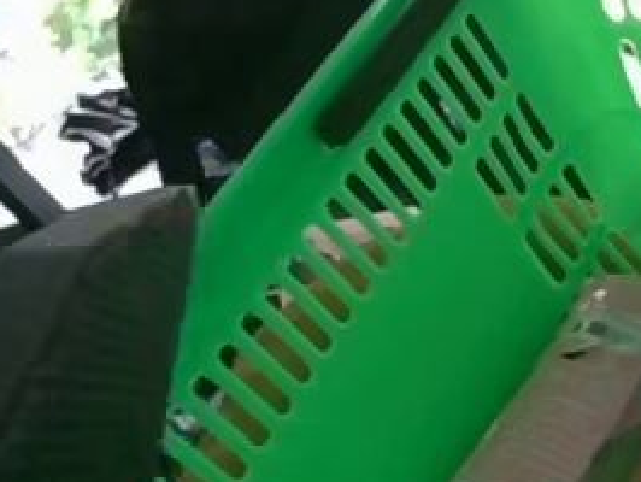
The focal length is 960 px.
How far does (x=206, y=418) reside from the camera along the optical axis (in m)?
0.293

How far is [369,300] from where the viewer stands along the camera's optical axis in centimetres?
32.9

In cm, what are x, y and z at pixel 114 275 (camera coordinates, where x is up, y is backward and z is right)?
(-0.3, -8.1, -1.7)

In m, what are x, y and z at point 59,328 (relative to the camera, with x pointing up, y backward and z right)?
(-0.006, -0.073, -0.019)

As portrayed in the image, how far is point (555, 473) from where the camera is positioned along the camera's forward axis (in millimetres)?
293

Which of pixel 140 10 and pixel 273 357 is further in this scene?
pixel 140 10

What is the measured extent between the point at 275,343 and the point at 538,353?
0.371 feet

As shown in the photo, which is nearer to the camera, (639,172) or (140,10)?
(639,172)

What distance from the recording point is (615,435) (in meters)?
0.293

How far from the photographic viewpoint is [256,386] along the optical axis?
0.307 meters

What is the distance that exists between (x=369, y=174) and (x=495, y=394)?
0.100 meters

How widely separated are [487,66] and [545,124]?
0.037 m

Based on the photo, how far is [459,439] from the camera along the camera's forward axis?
0.351 metres

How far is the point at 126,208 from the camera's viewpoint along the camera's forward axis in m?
0.097

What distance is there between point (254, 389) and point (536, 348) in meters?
0.120

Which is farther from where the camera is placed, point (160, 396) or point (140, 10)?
point (140, 10)

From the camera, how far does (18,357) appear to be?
0.233 feet
